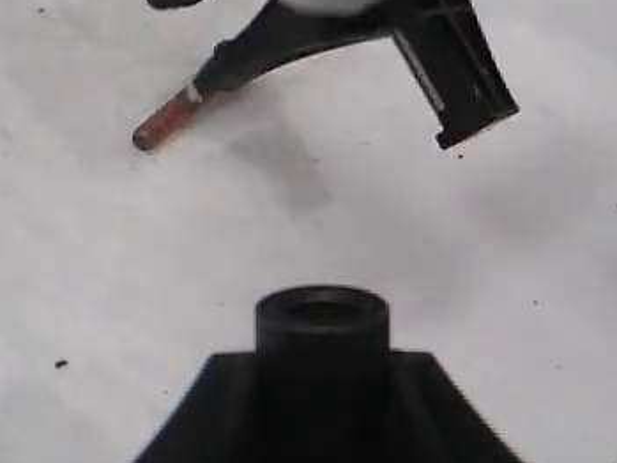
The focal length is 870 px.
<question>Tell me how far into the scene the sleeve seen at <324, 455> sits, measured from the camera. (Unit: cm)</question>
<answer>Around 10.6 cm.</answer>
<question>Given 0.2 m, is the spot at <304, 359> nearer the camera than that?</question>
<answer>Yes</answer>
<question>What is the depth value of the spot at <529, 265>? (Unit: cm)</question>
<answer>Maybe 36.4 cm.</answer>
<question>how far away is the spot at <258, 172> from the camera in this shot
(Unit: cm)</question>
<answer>Depth: 33.3 cm.</answer>
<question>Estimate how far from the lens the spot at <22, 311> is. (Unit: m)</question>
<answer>The camera is 0.255 m from the spot at <22, 311>.</answer>
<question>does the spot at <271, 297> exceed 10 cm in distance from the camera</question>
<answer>Yes</answer>
